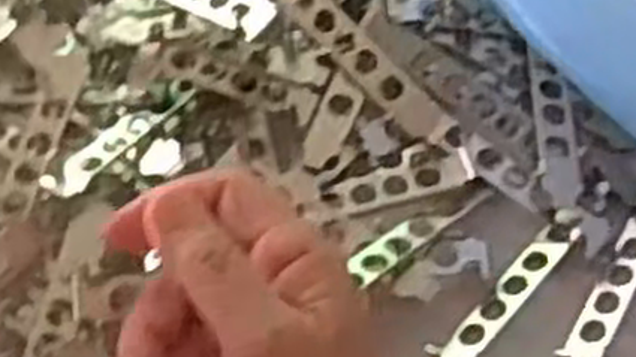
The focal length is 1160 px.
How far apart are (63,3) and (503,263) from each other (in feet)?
0.83

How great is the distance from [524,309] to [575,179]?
6.3 centimetres

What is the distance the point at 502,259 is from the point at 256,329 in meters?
0.16

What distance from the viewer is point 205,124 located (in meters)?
0.56

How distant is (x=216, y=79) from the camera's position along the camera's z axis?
551 millimetres

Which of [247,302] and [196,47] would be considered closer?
[247,302]

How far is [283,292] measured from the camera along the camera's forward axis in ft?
1.32

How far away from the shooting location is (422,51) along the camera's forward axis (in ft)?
1.81

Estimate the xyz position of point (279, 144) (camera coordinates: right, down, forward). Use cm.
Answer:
(-1.8, -1.6, 55.1)

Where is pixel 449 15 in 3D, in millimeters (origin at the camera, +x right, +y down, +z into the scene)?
(64, -79, 562)

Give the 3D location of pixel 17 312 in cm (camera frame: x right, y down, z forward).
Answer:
(-12.9, 5.8, 51.0)

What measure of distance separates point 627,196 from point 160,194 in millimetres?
232

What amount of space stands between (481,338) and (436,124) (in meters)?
0.10

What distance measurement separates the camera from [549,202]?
51.4 cm

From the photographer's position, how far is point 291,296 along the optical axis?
0.40 meters

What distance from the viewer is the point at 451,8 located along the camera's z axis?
56.7 centimetres

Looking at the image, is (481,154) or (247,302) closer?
(247,302)

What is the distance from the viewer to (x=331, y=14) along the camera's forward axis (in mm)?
567

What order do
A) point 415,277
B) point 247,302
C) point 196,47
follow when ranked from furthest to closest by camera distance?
point 196,47 > point 415,277 > point 247,302

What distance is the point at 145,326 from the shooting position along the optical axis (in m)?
0.42

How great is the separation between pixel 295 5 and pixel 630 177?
183mm

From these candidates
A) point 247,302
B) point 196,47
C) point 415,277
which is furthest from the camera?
point 196,47
